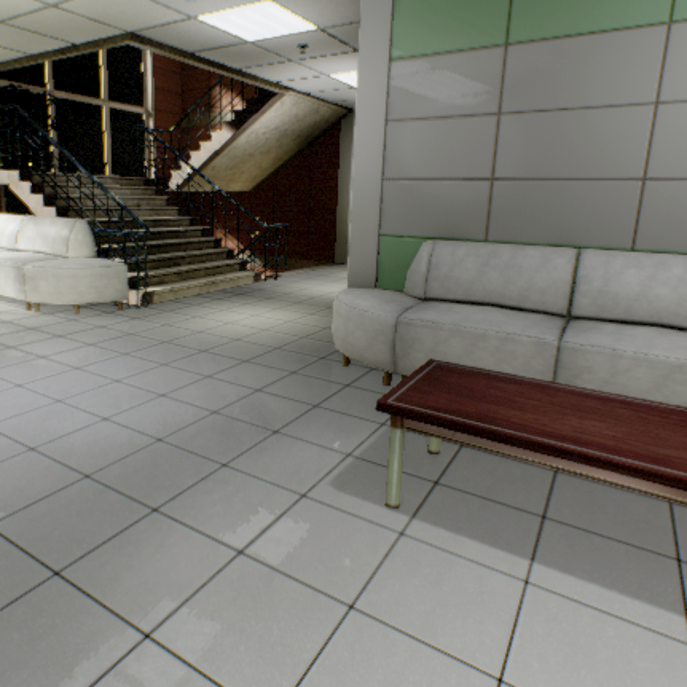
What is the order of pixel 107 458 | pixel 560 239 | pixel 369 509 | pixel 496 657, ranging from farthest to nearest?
pixel 560 239, pixel 107 458, pixel 369 509, pixel 496 657

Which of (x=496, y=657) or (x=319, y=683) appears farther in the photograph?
(x=496, y=657)

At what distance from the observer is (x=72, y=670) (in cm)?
154

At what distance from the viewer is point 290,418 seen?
3.40 m

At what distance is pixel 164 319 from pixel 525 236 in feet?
12.8

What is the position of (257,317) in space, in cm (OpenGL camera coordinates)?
(-107, 33, -608)

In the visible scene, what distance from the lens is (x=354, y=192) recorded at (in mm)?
4698

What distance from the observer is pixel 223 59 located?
6.67 metres

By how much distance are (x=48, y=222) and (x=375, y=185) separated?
15.1 ft

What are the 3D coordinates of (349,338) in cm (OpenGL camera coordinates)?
(2, 6, -420)

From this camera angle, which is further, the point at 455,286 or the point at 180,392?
the point at 455,286

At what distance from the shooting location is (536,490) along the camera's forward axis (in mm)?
2807

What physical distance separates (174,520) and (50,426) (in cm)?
133

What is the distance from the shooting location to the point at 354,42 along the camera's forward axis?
6.01 meters

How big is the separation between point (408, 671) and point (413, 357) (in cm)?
239

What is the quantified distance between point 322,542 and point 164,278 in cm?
572

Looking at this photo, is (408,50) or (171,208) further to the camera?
(171,208)

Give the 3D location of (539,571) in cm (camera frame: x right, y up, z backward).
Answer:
(75, -89, -221)

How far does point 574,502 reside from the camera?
2.72m

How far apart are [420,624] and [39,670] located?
48.7 inches

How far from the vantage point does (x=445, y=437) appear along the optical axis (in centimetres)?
233

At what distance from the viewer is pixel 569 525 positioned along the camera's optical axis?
254 cm

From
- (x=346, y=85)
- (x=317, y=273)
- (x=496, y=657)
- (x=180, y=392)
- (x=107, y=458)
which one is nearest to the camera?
(x=496, y=657)
